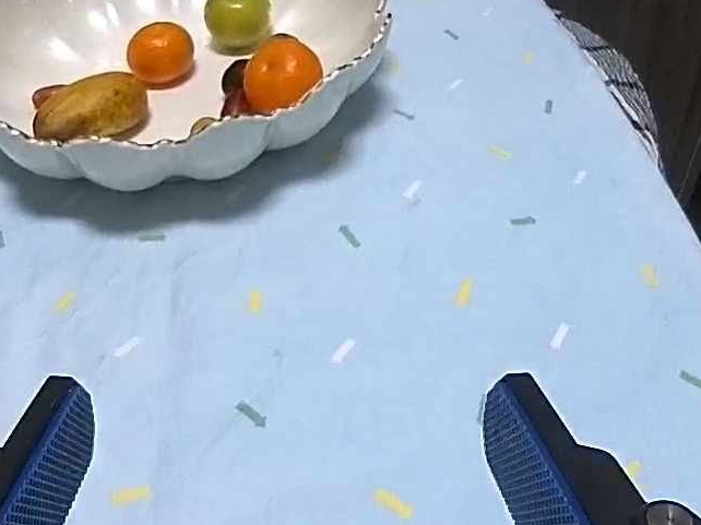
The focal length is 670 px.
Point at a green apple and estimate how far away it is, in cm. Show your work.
Location: (237, 12)
Opposite edges: (203, 15), (271, 15)
Span in pixels = 271 - 203 = 68 px
Physical span ~ 4.7 cm
Distance = focal length * physical span / span in pixels = 670 * 4.7 / 68 = 46.3 cm
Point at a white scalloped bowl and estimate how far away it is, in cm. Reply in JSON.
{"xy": [68, 32], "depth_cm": 47.8}
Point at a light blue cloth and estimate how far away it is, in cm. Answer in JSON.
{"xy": [480, 218], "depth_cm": 33.8}
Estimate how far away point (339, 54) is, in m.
0.433
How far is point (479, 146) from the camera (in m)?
0.381
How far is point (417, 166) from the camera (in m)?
0.374
